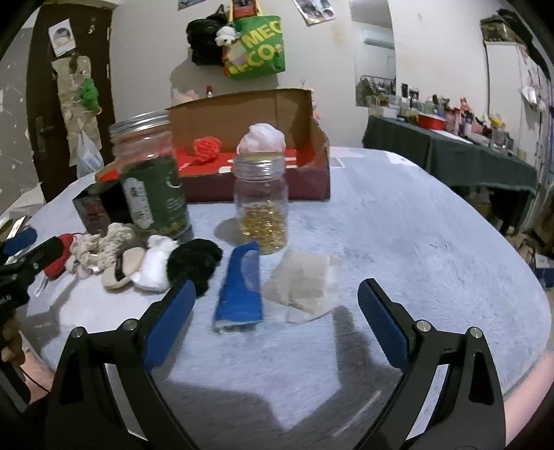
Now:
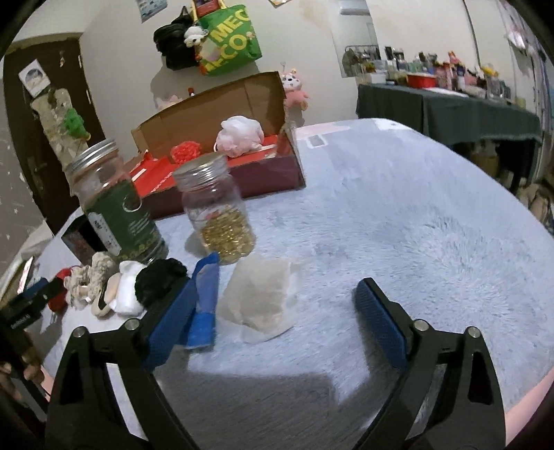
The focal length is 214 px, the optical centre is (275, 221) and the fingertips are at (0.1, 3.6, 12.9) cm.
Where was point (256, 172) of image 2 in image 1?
[293, 179]
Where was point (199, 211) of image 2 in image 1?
[246, 201]
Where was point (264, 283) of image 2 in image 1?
[311, 270]
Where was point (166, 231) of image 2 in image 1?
[191, 216]
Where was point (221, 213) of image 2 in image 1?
[265, 208]
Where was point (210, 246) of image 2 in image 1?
[249, 236]
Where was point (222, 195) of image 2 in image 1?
[273, 191]
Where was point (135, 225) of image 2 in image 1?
[173, 202]
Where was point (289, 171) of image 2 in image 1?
[320, 184]
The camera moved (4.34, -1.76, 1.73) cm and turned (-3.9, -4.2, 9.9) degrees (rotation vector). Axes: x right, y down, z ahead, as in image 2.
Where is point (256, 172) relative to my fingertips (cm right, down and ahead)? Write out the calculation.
Same point in image 1: (293, 179)
Lens distortion: small
Without the rotation = (293, 179) rotated by (3.9, 4.2, -9.9) degrees = (300, 159)
Shift in x = 300 − 256 = 44 px
Pixels from centre = 300 − 275 = 25 px
Depth = (focal length × move right − pixels from centre × move ahead) / shift = (214 × 4.34 − 25 × 1.73) / 44 = (928.76 − 43.25) / 44 = 885.51 / 44 = 20.1 cm
Right of the camera = (x − centre x) × depth / focal length = (256 − 275) × 20.1 / 214 = -1.8 cm
Down from the camera = (y − centre y) × depth / focal length = (172 − 221) × 20.1 / 214 = -4.6 cm
Offset = (right, down, depth) − fingertips = (-1.8, -4.6, 20.1) − (0.1, 3.6, 12.9) = (-1.9, -8.2, 7.2) cm
Between the fingers? no
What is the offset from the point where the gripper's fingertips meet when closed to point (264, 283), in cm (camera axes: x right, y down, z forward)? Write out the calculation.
Same point in image 1: (311, 270)
Lens distortion: small
Without the rotation = (311, 270) rotated by (3.9, 4.2, -9.9) degrees = (333, 247)
Shift in x = 333 − 264 = 69 px
Pixels from centre = 333 − 275 = 58 px
Depth = (focal length × move right − pixels from centre × move ahead) / shift = (214 × 4.34 − 58 × 1.73) / 69 = (928.76 − 100.34) / 69 = 828.42 / 69 = 12.0 cm
Right of the camera = (x − centre x) × depth / focal length = (264 − 275) × 12.0 / 214 = -0.6 cm
Down from the camera = (y − centre y) × depth / focal length = (283 − 221) × 12.0 / 214 = 3.5 cm
Offset = (right, down, depth) − fingertips = (-0.6, 3.5, 12.0) − (0.1, 3.6, 12.9) = (-0.7, -0.1, -0.9) cm
Between the fingers? yes
